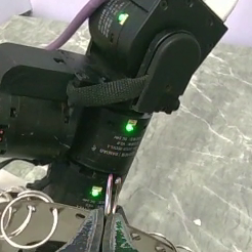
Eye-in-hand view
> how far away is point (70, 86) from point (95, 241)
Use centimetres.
About 16.1 centimetres
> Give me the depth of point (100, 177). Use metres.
About 0.296 metres
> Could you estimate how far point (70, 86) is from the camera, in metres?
About 0.255 metres
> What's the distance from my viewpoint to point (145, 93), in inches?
About 10.0 inches
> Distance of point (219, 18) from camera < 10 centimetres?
No
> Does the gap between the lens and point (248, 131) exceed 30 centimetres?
Yes
